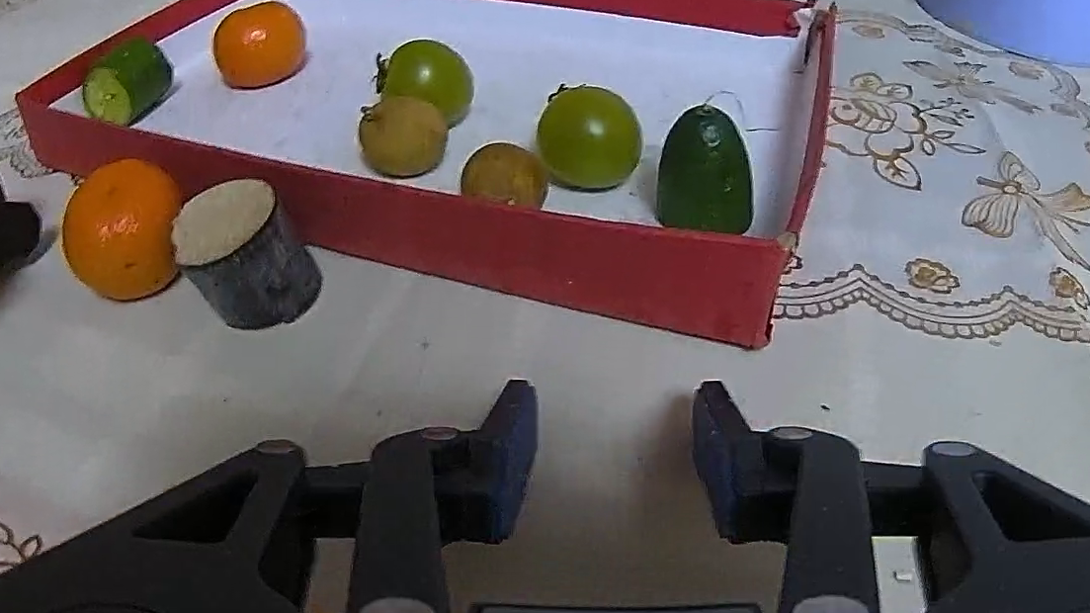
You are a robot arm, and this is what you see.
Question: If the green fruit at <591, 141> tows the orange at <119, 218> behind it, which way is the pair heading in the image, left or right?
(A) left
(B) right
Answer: B

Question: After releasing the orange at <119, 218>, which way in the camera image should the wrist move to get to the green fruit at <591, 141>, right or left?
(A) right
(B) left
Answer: A

